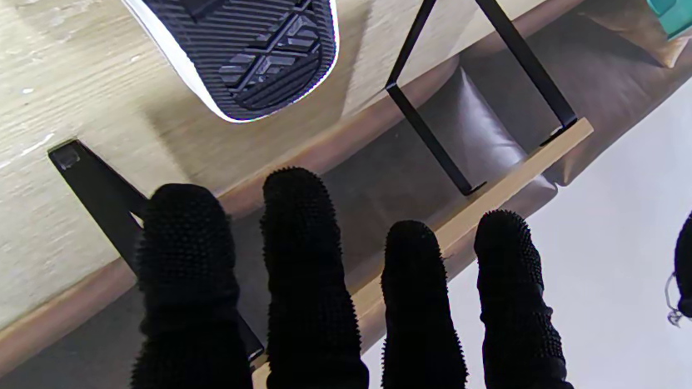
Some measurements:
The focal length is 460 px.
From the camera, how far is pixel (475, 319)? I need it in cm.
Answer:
50.1 cm
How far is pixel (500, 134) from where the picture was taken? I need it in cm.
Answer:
55.8 cm
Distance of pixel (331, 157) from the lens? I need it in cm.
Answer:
52.5 cm
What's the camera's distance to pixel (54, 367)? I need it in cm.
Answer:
44.1 cm
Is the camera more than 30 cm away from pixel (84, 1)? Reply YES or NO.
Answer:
NO
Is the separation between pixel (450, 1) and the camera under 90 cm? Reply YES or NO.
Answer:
YES
